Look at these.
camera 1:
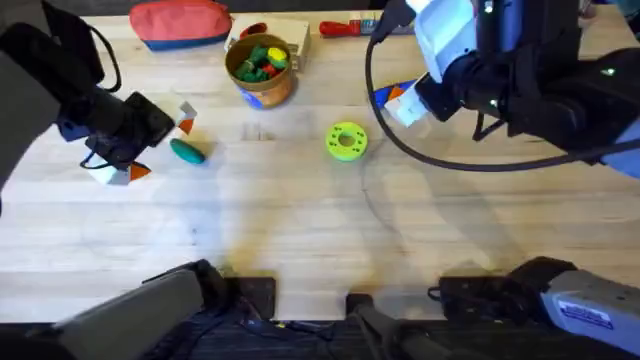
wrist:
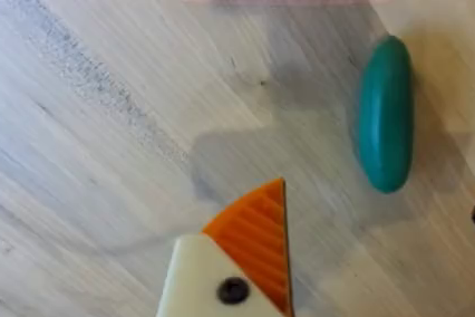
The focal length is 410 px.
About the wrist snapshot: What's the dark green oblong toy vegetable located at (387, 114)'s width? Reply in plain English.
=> It measures about 31 mm.
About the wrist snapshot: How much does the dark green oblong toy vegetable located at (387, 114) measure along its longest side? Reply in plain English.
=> 90 mm, roughly.
